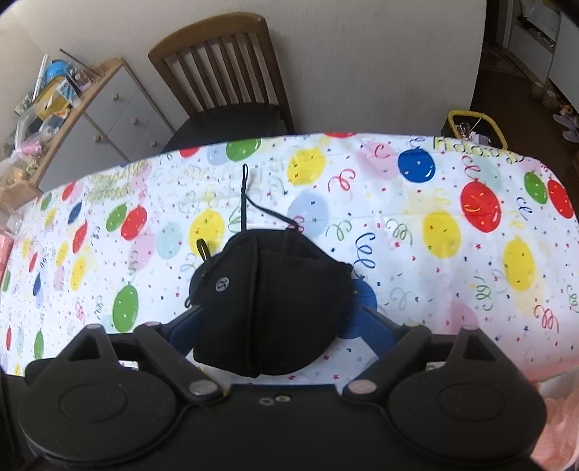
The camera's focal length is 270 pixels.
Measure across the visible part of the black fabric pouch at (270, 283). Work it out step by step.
True size ~ 12.4 cm
Opposite edges: (219, 368), (301, 233)
Apparent size = sqrt((301 - 219)**2 + (368 - 233)**2) = 158 px
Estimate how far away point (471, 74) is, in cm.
65.9
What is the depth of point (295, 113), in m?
0.979
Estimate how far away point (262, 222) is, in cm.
24.5
